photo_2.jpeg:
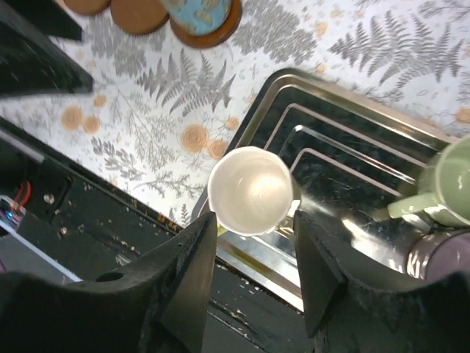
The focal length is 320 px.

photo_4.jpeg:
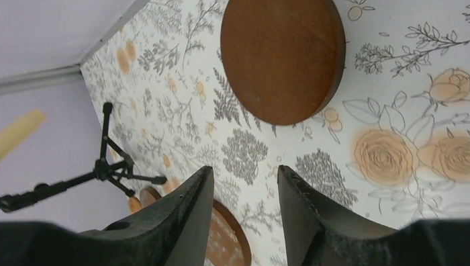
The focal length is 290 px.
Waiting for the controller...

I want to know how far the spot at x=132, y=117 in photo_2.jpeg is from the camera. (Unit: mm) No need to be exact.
483 millimetres.
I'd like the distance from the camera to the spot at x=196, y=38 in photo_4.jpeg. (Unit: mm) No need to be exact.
287 millimetres.
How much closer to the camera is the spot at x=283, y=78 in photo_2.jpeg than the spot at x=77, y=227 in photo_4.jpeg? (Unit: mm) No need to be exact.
266 millimetres.
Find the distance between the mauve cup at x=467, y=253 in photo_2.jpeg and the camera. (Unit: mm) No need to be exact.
268 millimetres.
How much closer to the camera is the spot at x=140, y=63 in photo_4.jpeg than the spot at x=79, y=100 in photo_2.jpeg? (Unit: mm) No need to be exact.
119 millimetres.
